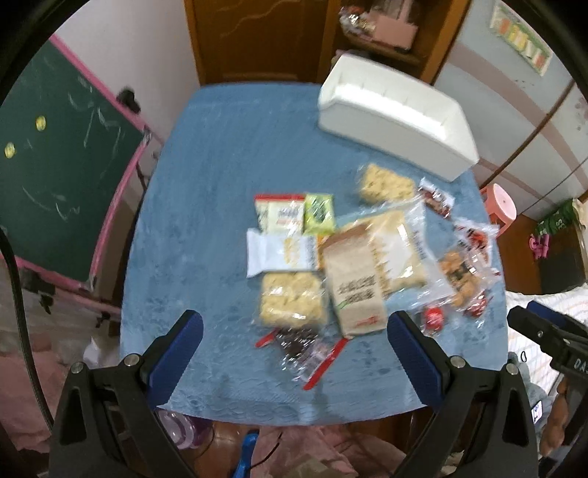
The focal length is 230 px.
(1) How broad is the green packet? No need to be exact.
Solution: Maybe 4 cm.
